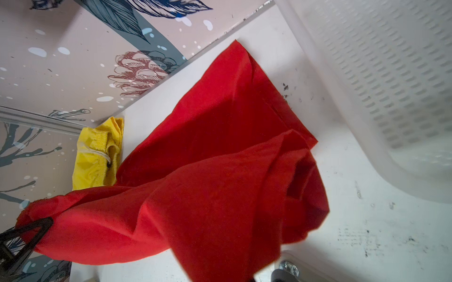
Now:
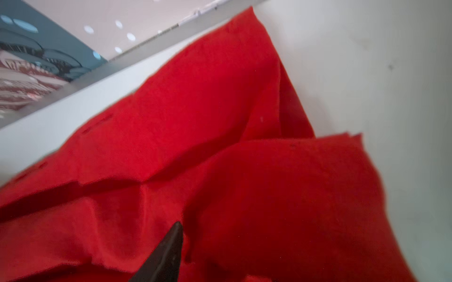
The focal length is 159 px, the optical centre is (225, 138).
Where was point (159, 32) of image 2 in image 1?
[210, 43]
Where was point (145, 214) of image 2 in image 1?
[210, 95]
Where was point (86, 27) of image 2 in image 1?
[183, 45]
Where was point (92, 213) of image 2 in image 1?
[192, 99]
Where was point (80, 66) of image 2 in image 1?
[175, 64]
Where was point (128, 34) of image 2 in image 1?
[198, 46]
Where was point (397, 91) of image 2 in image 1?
[283, 39]
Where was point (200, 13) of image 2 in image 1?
[226, 32]
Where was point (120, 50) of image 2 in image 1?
[193, 54]
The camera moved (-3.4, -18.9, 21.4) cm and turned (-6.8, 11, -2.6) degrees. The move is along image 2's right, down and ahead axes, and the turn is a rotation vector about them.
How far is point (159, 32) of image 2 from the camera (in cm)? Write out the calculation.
Match in image 1: (210, 43)
Lens distortion: small, but non-square pixels can throw off triangulation
Depth: about 18.5 cm
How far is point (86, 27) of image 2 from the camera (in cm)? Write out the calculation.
Match in image 1: (183, 45)
Lens distortion: small, but non-square pixels can throw off triangulation
Depth: about 17.6 cm
